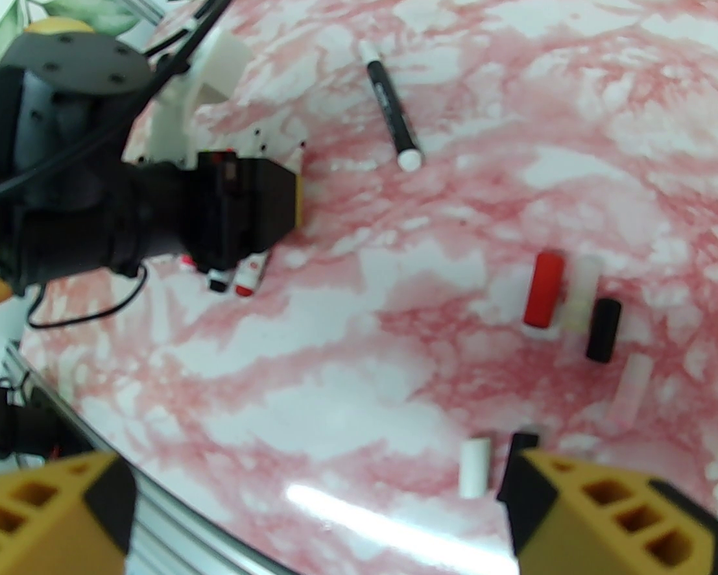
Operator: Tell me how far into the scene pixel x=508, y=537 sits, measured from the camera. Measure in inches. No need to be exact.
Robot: Pixel x=508, y=537 has a depth from the camera of 7 in.
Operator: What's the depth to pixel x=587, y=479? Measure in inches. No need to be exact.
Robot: In this image, the depth of pixel x=587, y=479 is roughly 3 in.
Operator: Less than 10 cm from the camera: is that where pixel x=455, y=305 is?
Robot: No
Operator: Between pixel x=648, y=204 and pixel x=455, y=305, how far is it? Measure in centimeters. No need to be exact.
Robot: The 3D distance between pixel x=455, y=305 and pixel x=648, y=204 comes to 13 cm.
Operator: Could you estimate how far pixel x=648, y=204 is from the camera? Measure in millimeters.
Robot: From the viewpoint of this photo, pixel x=648, y=204 is 202 mm away.
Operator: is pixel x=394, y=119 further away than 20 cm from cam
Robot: Yes
